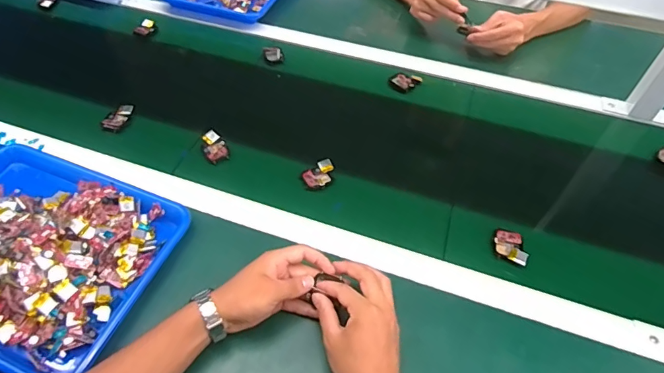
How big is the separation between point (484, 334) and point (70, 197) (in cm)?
55.0

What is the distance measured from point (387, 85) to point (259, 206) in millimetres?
345

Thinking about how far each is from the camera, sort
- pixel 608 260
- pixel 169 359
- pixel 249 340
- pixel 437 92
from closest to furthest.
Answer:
pixel 169 359
pixel 249 340
pixel 608 260
pixel 437 92

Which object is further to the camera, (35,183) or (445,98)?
(445,98)

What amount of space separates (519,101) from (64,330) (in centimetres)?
78.3

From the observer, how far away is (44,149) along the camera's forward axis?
2.165 ft

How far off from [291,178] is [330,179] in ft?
0.19

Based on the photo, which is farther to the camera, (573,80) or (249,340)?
(573,80)

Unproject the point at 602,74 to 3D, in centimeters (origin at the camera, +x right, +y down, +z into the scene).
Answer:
(51.6, -21.7, 86.1)

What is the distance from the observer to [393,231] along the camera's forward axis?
24.29 inches

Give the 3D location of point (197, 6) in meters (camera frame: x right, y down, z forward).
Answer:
(-0.289, -0.385, 0.908)

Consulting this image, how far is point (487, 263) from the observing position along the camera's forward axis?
591 mm

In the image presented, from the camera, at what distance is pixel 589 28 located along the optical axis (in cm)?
96.4

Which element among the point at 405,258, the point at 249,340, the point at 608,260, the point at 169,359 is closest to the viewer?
the point at 169,359

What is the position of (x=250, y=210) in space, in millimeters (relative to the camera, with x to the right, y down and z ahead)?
(-116, 32, 624)

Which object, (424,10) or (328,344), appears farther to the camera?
(424,10)

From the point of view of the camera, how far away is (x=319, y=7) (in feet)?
3.32

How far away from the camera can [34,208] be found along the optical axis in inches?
22.35

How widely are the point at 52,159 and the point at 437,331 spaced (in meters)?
0.60

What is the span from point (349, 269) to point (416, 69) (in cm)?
45.5

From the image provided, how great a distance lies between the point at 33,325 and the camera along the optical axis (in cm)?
48.6

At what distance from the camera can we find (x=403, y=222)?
0.62 metres

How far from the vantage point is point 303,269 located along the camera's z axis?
512 millimetres
